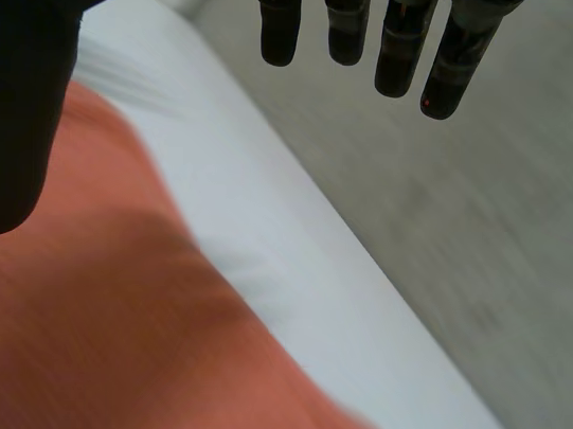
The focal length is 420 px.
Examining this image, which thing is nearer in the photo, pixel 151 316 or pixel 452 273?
pixel 151 316

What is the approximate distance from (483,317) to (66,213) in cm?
52.8

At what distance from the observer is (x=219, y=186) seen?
1.305ft

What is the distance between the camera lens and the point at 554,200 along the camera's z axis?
530 mm

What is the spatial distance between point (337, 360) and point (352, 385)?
0.02 m

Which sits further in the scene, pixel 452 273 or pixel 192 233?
pixel 452 273

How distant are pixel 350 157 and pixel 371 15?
0.731ft

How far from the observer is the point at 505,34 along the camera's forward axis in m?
0.56

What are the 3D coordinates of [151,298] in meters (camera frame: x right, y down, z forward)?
(-0.075, 0.047, 0.230)

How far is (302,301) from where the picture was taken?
0.36 metres

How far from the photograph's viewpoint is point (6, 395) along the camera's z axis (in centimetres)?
14.7

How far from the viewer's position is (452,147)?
1.936 feet

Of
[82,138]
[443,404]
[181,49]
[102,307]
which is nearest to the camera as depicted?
[102,307]

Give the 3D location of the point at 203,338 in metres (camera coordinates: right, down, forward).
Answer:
(-0.048, 0.072, 0.239)

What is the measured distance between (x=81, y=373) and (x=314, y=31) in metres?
0.66

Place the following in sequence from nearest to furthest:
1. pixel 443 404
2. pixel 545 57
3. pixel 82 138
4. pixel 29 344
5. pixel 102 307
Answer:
pixel 29 344, pixel 102 307, pixel 82 138, pixel 443 404, pixel 545 57

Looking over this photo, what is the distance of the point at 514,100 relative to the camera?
556mm

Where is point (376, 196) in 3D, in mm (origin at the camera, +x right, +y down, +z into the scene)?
(135, -27, 640)

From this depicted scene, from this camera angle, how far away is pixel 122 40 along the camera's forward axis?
475mm

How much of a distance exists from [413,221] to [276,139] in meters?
0.26

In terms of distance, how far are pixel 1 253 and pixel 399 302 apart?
50.2cm

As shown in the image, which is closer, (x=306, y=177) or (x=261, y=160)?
(x=261, y=160)

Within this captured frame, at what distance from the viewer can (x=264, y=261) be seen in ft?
1.19
